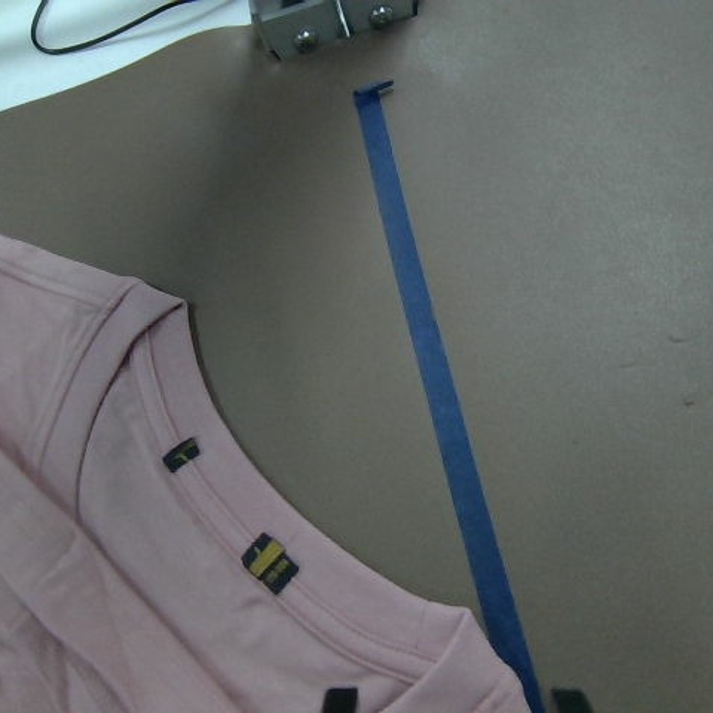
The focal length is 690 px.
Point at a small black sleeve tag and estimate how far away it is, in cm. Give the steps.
Position in the image: (187, 449)
Opposite edges: (166, 466), (197, 443)
Size in pixels = √((197 − 166)² + (466 − 443)²) = 39 px
Physical size ≈ 1.3 cm
Distance from the camera = focal length × physical size ÷ size in pixels = 690 × 1.3 ÷ 39 = 23.0 cm
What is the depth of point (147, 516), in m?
0.236
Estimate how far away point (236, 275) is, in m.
0.264
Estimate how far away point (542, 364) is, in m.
0.228
